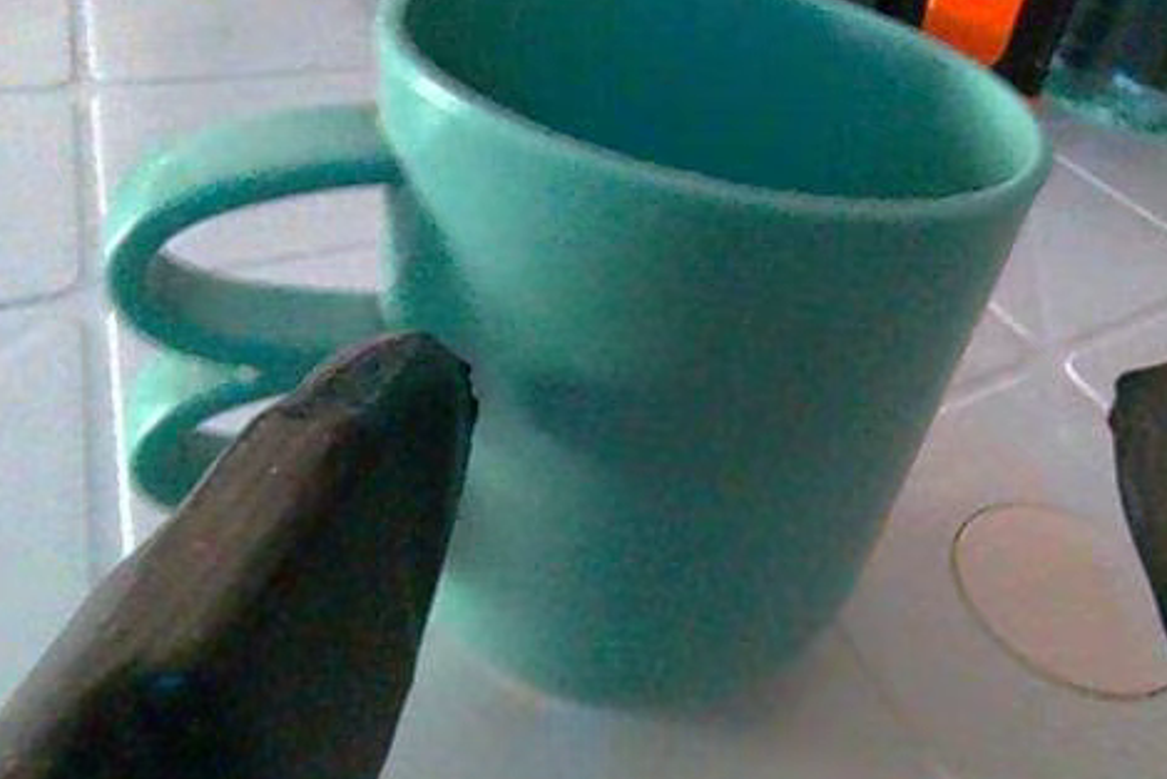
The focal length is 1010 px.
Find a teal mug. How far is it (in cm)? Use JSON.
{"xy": [695, 304], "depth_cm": 9.7}
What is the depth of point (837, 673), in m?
0.159
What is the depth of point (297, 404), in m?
0.076
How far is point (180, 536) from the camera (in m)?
0.063
